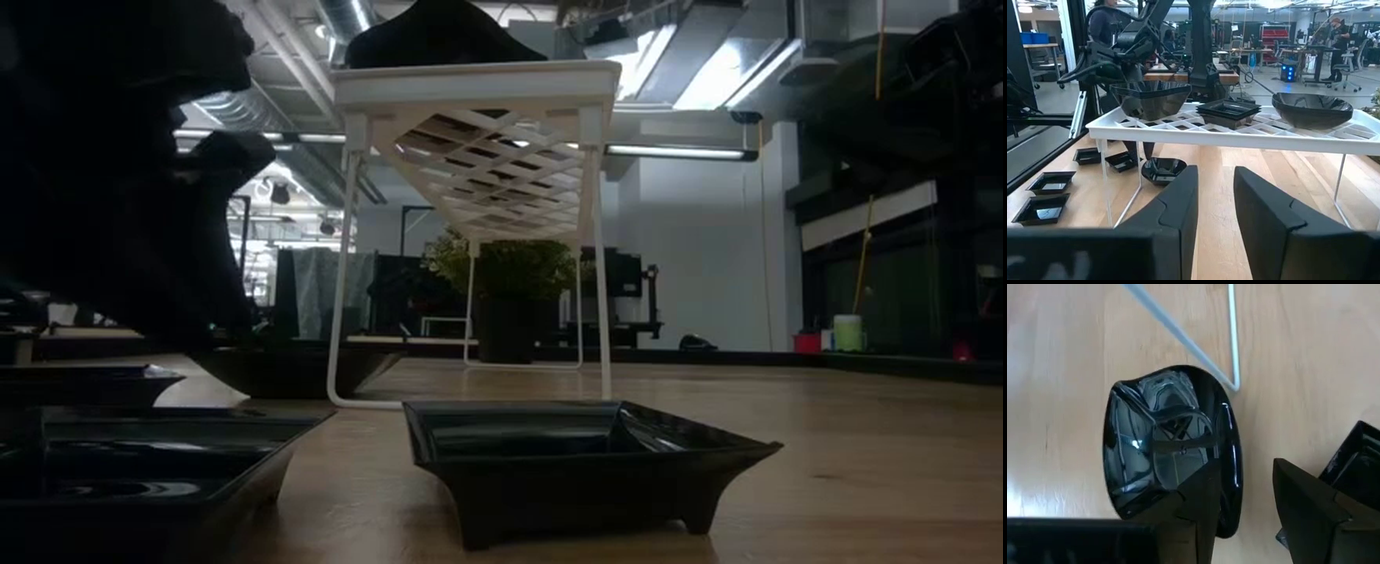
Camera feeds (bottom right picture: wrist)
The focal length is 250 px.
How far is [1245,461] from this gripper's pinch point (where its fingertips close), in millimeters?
33

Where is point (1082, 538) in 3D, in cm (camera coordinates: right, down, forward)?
(-1.5, 1.6, 3.5)

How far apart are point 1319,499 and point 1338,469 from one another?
0.052 metres

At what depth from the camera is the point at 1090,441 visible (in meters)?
0.200

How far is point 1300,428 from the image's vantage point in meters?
0.128

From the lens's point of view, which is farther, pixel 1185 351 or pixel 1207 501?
pixel 1185 351

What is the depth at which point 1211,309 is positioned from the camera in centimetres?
17.1

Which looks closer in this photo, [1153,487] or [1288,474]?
[1288,474]

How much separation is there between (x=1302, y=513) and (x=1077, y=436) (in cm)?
18.5

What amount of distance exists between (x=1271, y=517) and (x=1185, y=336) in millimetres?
126

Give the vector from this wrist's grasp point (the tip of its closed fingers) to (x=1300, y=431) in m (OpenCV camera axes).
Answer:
(0.036, -0.016, 0.020)

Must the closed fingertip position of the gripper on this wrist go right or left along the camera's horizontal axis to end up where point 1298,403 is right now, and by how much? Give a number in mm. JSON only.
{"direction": "right", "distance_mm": 36}

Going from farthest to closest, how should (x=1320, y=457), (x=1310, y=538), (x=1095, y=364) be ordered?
(x=1095, y=364) > (x=1320, y=457) > (x=1310, y=538)

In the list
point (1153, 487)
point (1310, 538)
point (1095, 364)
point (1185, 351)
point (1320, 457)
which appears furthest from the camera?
point (1095, 364)

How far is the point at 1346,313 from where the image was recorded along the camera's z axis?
0.420 feet

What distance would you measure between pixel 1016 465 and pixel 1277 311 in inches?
9.85

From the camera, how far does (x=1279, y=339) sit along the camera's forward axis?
0.471 ft

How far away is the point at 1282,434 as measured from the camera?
0.132 metres

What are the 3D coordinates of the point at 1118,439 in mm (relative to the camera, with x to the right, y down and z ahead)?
(-43, 9, 151)

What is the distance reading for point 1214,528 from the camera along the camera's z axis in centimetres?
9.2

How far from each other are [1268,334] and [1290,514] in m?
0.108

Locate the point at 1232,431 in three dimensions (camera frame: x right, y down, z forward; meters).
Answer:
(0.019, 0.004, 0.121)

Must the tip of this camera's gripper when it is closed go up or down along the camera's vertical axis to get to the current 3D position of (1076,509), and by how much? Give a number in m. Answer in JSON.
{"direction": "down", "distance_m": 0.043}

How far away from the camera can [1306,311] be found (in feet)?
0.457

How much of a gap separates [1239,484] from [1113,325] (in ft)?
0.568

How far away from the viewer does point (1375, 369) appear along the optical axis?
11.7 centimetres

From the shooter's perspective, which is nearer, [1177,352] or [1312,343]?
[1312,343]
